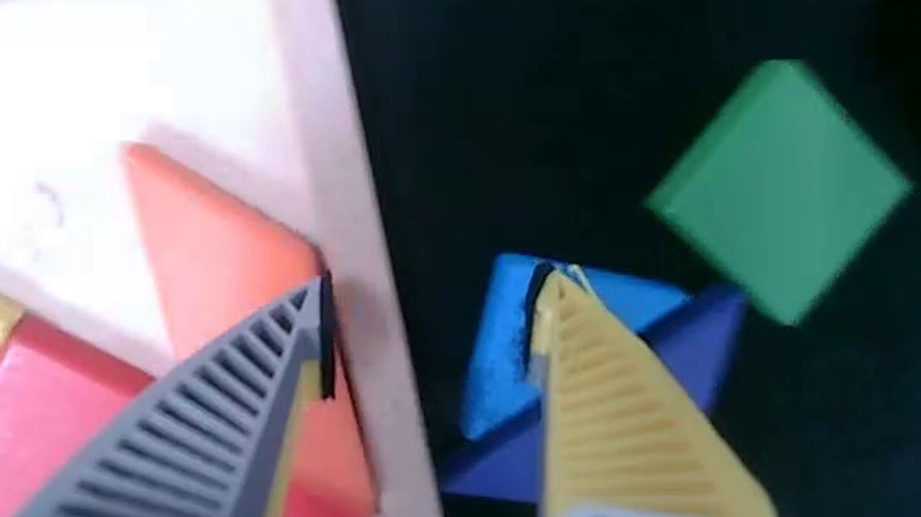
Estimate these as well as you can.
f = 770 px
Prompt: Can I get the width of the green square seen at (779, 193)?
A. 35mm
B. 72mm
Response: A. 35mm

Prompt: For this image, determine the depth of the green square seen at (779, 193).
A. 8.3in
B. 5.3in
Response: B. 5.3in

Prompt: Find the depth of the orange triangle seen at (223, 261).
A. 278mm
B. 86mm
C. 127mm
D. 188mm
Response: C. 127mm

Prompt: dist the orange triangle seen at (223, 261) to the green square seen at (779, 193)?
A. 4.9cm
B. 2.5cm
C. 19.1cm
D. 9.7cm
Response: D. 9.7cm

